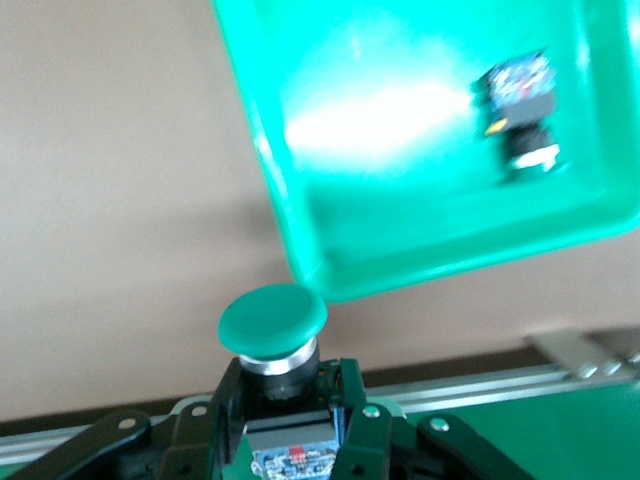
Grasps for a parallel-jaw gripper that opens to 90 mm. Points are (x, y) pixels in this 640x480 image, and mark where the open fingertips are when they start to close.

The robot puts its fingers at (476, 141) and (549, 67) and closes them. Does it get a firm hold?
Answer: Yes

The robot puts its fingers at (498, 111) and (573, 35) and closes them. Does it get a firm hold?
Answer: No

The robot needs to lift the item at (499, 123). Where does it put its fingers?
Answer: [[467, 134], [558, 110]]

